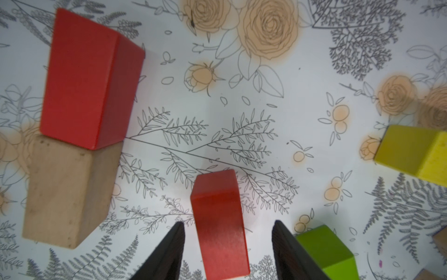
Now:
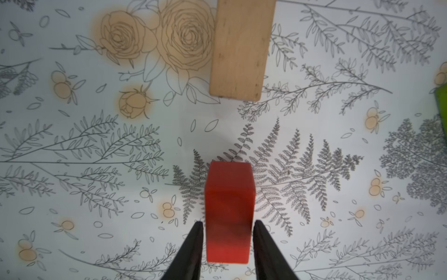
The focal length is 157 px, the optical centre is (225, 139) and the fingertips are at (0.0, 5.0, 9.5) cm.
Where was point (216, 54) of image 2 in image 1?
[28, 209]
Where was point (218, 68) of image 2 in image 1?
[30, 219]
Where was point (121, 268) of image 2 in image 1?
out of view
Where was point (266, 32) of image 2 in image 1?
[78, 199]
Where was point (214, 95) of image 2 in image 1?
[27, 239]
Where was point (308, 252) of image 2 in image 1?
out of view
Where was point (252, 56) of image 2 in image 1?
[65, 216]
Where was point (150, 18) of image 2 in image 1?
[12, 135]
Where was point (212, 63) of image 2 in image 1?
[25, 215]
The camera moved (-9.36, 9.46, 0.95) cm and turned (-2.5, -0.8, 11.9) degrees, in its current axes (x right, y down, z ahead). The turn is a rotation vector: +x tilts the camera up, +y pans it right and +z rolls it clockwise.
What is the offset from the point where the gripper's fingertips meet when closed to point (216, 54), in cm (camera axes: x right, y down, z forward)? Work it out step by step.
Same point in image 1: (28, 209)
Lens distortion: small
With the camera's turn undone = (28, 209) rotated by (2.5, 0.8, -11.9) degrees = (55, 237)
Parallax in y = 237 - 54 = 183 px
Pixels from centre = 237 - 139 = 98 px
Depth = (focal length * move down - pixels from centre * move ahead) / parallax = (157 * 9.46 - 98 * 0.95) / 183 = (1485.22 - 93.1) / 183 = 1392.12 / 183 = 7.6 cm
Right of the camera ~ -0.5 cm
Down from the camera ~ -3.8 cm
Offset = (right, down, depth) - fingertips = (-0.5, -3.8, 7.6) - (0.0, 5.0, 9.5) = (-0.5, -8.8, -1.9) cm
Between the fingers? no
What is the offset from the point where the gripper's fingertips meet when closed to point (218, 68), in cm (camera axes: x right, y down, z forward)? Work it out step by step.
Same point in image 1: (30, 219)
Lens distortion: small
With the camera's turn undone = (30, 219) rotated by (2.5, 0.8, -11.9) degrees = (59, 246)
Parallax in y = 246 - 68 = 178 px
Pixels from centre = 246 - 139 = 107 px
Depth = (focal length * move down - pixels from centre * move ahead) / parallax = (157 * 9.46 - 107 * 0.95) / 178 = (1485.22 - 101.65) / 178 = 1383.57 / 178 = 7.8 cm
Right of the camera ~ -0.4 cm
Down from the camera ~ -3.3 cm
Offset = (right, down, depth) - fingertips = (-0.4, -3.3, 7.8) - (0.0, 5.0, 9.5) = (-0.4, -8.3, -1.7) cm
Between the fingers? no
